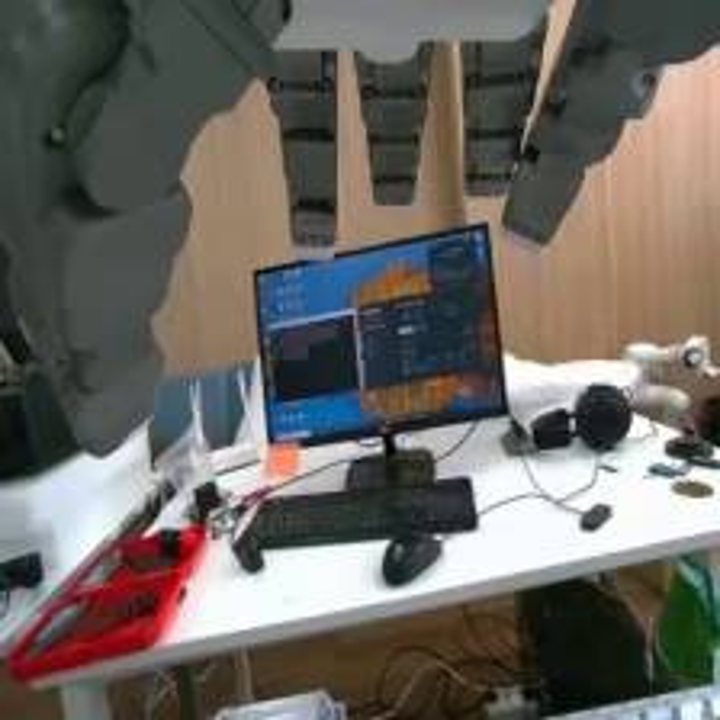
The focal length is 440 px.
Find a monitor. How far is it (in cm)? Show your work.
Pixel: (380, 342)
Opposite edges: (260, 361), (500, 335)
Size in the image = sqrt((500 - 260)^2 + (361 - 335)^2) = 241 px
Real size: about 54.3 cm
Distance = focal length * real size / size in the image = 440 * 54.3 / 241 = 99.1 cm
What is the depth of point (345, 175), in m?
2.567
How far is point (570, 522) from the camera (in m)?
0.716
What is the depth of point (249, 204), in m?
2.570
